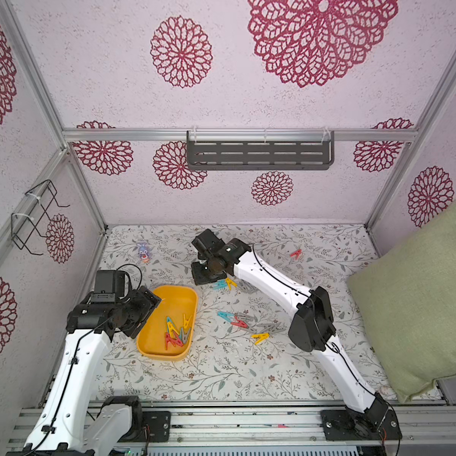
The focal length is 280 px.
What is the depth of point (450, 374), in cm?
70.6
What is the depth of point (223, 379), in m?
0.836
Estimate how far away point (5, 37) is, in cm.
72.3
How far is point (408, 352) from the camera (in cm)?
75.0
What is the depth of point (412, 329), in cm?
74.6
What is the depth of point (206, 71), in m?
0.821
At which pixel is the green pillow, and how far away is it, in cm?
(442, 298), 70.7 cm
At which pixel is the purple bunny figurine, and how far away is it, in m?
(143, 253), 1.099 m
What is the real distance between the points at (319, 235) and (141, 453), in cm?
98.6
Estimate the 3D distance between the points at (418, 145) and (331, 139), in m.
0.312
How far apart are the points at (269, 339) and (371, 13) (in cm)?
94.3
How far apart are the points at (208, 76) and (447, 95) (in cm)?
71.2
